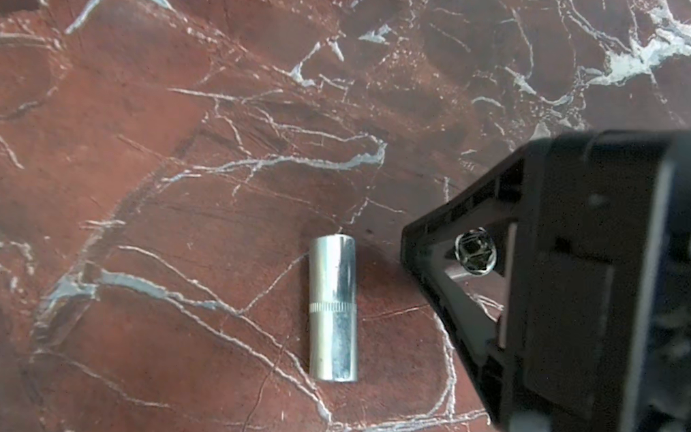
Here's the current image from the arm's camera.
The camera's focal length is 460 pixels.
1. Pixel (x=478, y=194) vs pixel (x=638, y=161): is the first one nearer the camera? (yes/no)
no
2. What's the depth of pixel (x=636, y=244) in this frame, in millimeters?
Around 80 mm.
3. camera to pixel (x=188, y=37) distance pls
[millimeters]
Looks like 174 mm.
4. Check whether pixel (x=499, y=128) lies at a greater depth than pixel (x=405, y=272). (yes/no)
yes
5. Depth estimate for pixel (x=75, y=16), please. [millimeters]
157 mm or so.
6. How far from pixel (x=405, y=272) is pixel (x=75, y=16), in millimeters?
My estimate is 146 mm.
